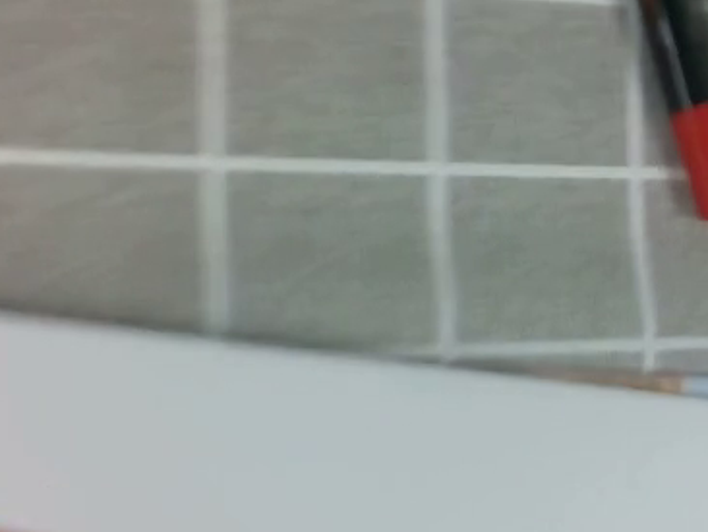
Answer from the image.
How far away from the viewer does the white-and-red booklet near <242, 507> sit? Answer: Approximately 22.3 centimetres.
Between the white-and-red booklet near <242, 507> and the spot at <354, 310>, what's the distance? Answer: Approximately 4.6 centimetres.
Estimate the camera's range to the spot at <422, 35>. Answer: Approximately 25.1 centimetres.
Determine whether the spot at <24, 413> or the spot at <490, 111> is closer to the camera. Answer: The spot at <24, 413>.
